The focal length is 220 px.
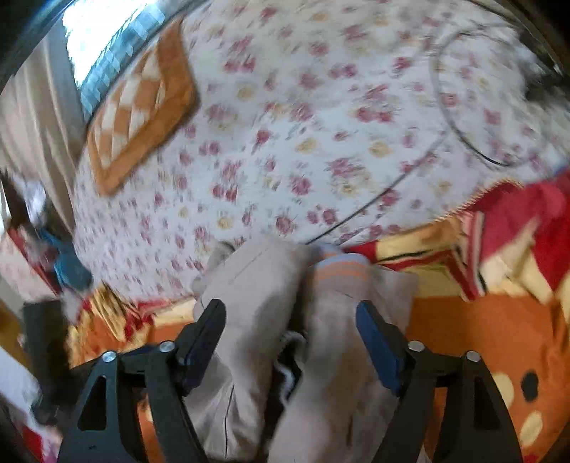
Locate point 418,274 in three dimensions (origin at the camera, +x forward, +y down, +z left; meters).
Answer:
(0.228, 0.036, -0.154)

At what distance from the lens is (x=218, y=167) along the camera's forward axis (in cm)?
34.7

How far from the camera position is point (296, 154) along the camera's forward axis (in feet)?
0.960

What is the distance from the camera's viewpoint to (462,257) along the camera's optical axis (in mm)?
195

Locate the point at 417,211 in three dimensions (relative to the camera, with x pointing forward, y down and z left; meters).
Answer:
(0.262, -0.044, -0.176)

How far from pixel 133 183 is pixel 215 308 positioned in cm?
46.4

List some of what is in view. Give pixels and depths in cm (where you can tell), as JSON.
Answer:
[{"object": "floral sheet", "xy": [303, 142], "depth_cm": 28.8}, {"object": "orange blanket", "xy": [481, 338]}, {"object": "checkered orange cushion", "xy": [143, 118], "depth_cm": 30.1}]

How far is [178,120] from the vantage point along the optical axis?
11.76 inches

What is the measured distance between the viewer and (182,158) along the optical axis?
353mm

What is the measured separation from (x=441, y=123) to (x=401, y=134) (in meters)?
0.065

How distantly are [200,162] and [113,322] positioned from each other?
0.575 metres

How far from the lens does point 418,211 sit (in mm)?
261

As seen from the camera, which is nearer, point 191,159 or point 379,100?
point 379,100

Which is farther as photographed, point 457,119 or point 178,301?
point 178,301

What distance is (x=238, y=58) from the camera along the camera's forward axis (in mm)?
243

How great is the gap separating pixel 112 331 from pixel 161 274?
1.075 feet

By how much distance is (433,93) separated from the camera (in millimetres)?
199

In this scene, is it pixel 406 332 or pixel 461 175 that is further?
pixel 461 175
